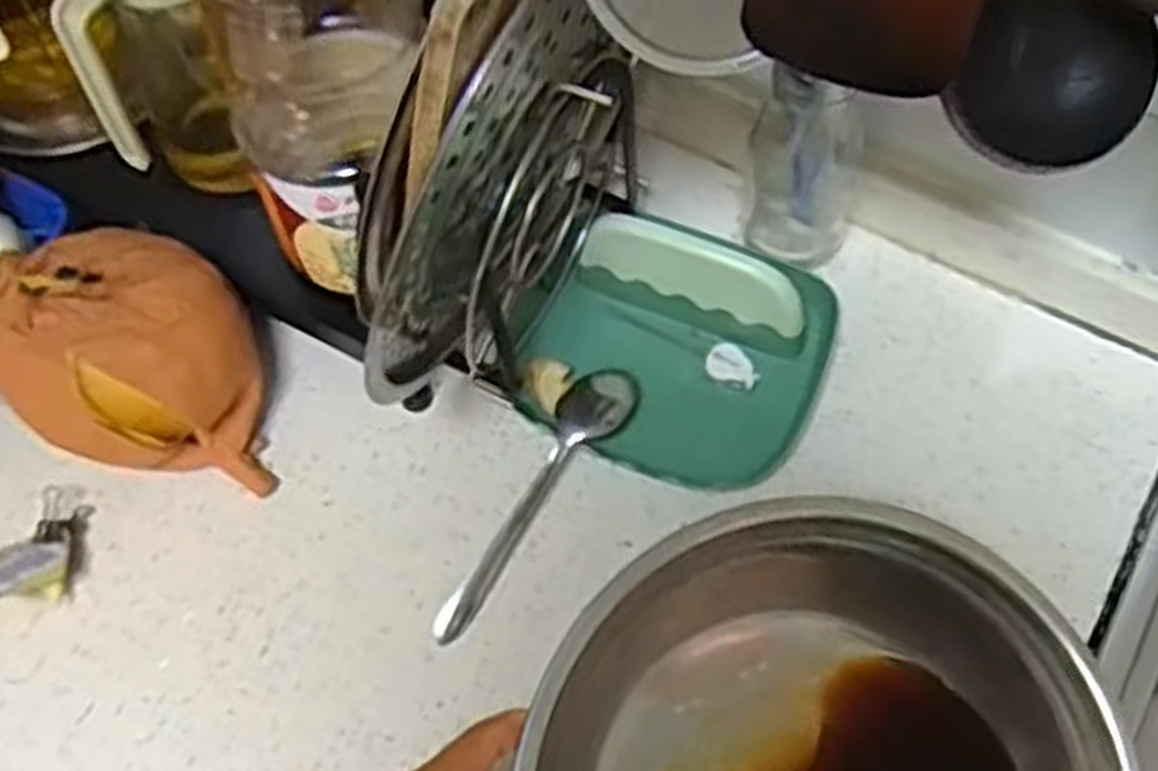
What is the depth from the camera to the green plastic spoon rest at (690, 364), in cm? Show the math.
Edges: (544, 301), (815, 409)
Physical span parallel to the image plane ≈ 15.4 cm
Span in the image = sqrt((815 - 544)^2 + (409 - 301)^2) = 292 px
Focal length ≈ 1160 px
Depth = focal length * physical span / span in the image = 1160 * 15.4 / 292 = 61.2 cm
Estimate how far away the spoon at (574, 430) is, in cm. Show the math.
Edges: (632, 376), (432, 634)
Physical span parallel to the image plane ≈ 16.7 cm
Span in the image = sqrt((632 - 432)^2 + (634 - 376)^2) = 326 px
Depth = focal length * physical span / span in the image = 1160 * 16.7 / 326 = 59.4 cm
